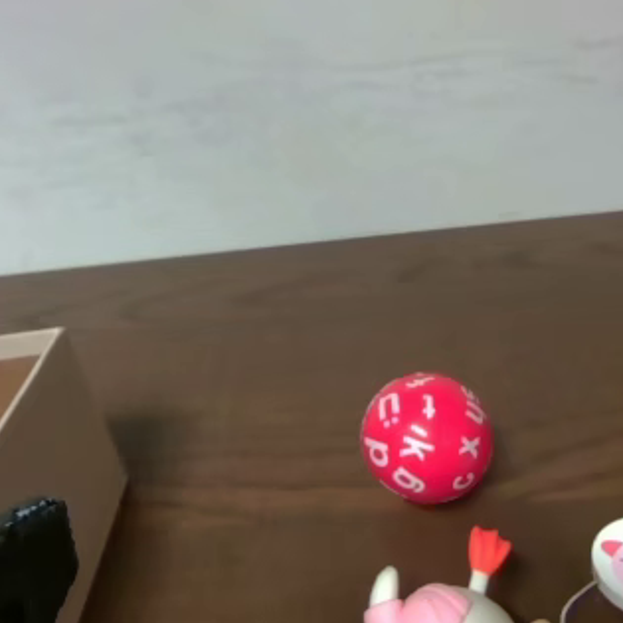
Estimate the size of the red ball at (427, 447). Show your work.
Actual span ≈ 5.9 cm
Opposite edges: (427, 374), (427, 503)
Span in pixels = 503 - 374 = 129 px
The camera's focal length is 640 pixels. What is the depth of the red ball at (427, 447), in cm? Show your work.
Depth = focal length * actual span / span in pixels = 640 * 5.9 / 129 = 29.3 cm
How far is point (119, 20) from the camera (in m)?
0.523
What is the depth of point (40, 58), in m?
0.540
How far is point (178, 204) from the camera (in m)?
0.604
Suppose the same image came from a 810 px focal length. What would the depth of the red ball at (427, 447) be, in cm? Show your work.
Depth = focal length * actual span / span in pixels = 810 * 5.9 / 129 = 37.0 cm
